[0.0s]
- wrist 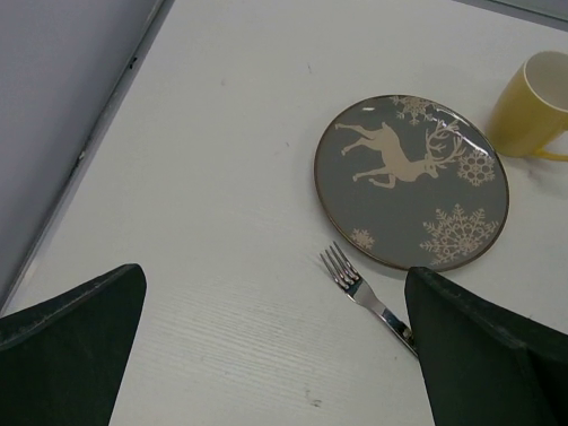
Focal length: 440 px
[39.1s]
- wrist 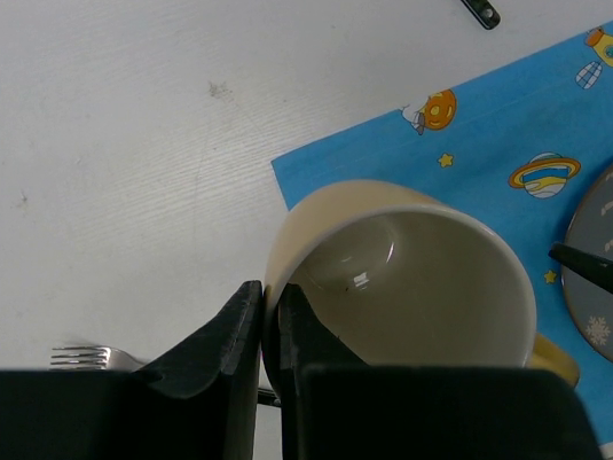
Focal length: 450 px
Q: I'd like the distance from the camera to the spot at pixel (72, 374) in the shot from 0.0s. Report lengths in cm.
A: Roughly 10.1 cm.
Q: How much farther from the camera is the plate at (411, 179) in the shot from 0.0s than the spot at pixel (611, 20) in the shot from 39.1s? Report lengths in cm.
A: 11.2 cm.
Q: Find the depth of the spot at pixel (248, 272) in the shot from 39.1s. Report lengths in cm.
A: Roughly 38.9 cm.
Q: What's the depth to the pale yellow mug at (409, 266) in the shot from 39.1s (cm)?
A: Roughly 20.4 cm.
